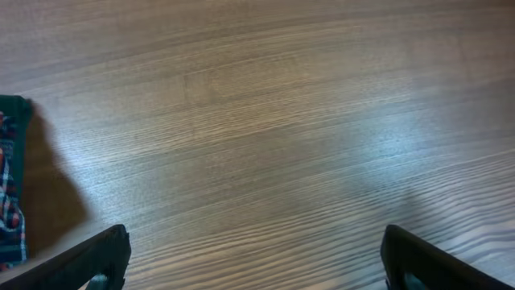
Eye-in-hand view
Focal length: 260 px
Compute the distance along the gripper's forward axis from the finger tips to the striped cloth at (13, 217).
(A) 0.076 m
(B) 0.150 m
(B)
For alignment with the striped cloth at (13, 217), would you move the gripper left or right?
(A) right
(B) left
(B)
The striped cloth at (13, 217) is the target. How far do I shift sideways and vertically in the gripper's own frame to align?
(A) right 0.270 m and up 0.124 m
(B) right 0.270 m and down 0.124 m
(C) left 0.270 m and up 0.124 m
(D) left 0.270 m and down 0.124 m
(D)
